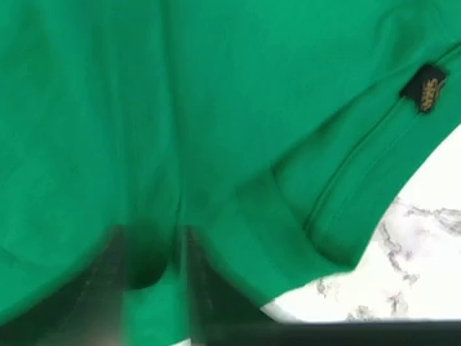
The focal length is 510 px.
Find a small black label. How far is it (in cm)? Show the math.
Pixel: (422, 89)
Endpoints: (414, 102), (440, 70)
Apparent size = sqrt((440 - 414)**2 + (102 - 70)**2) = 41 px
Physical size ~ 1.5 cm
Distance = focal length * physical size / apparent size = 510 * 1.5 / 41 = 18.7 cm
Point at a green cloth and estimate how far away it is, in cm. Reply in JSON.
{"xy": [26, 57], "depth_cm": 20.9}
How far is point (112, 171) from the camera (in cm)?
22.0
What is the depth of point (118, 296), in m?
0.10
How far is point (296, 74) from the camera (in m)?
0.20
